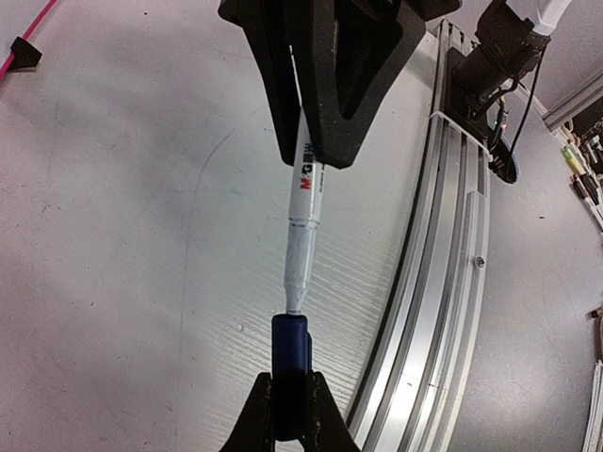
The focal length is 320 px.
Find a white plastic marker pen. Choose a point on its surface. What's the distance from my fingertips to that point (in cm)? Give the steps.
Where the fingertips would meet: at (294, 383), depth ≈ 9.4 cm
White plastic marker pen: at (304, 204), depth ≈ 9.7 cm
Ahead = object depth − fingertip depth = 9.7 − 9.4 = 0.3 cm
Right of the fingertips ≈ 0.3 cm
Down from the fingertips ≈ -5.7 cm
Straight-line distance = √(ahead² + right² + down²) = √(0.3² + 0.3² + (-5.7)²) = 5.7 cm
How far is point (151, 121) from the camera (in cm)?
22.4
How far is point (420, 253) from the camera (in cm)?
25.0
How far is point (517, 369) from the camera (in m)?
0.242
